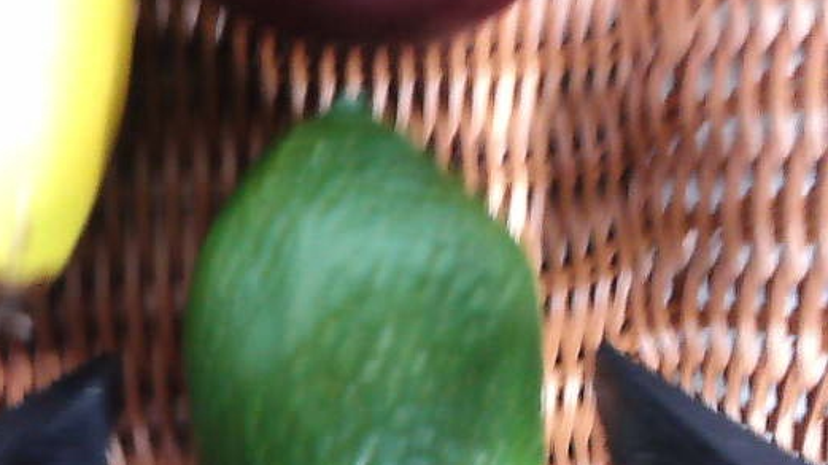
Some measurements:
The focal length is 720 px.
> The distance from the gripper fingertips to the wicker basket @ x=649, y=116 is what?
About 76 mm.
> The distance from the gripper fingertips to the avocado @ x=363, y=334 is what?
About 30 mm.
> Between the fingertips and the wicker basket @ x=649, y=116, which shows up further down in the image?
The fingertips.
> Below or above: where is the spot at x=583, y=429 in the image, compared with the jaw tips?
Below.
